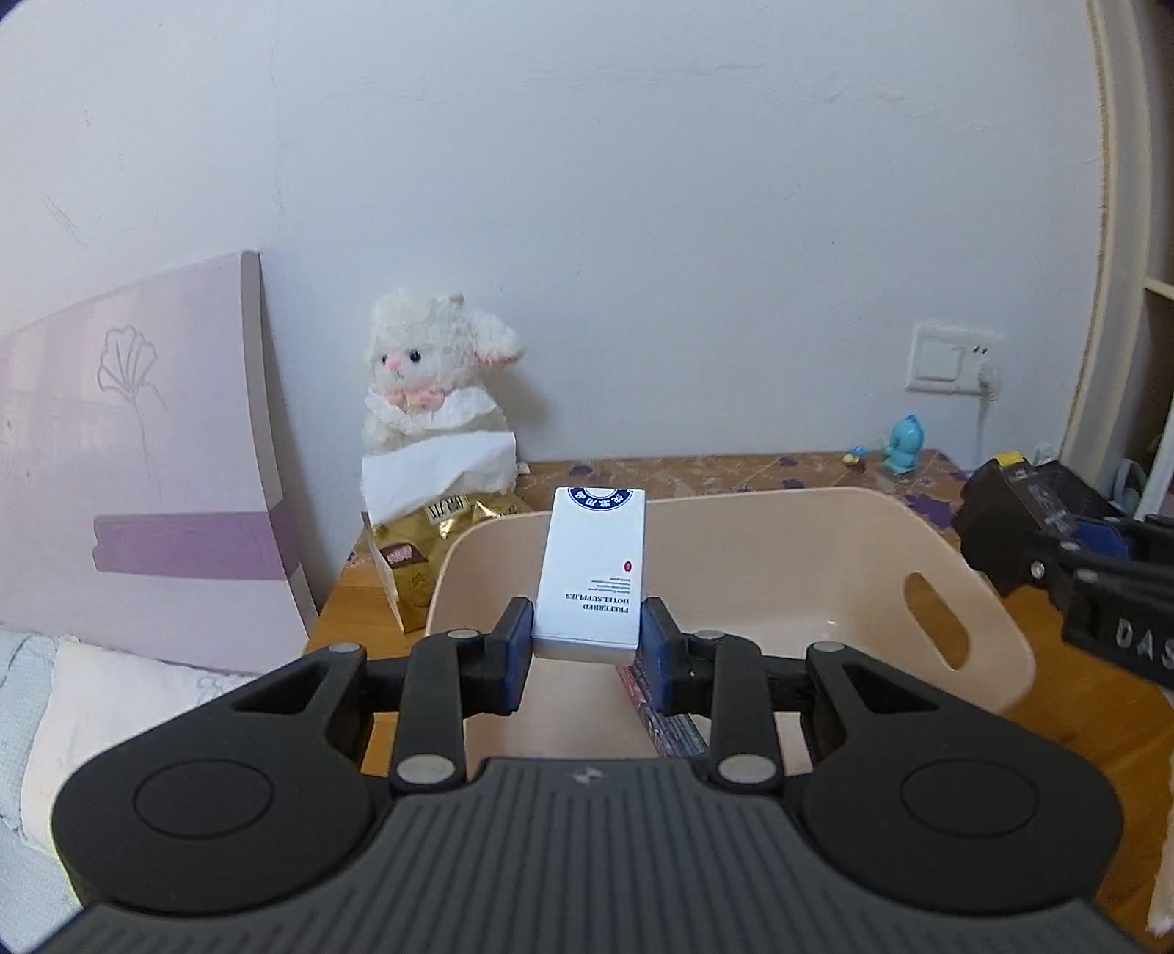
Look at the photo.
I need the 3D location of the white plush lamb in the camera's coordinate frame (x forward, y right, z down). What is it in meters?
(0.472, -0.142, -0.113)
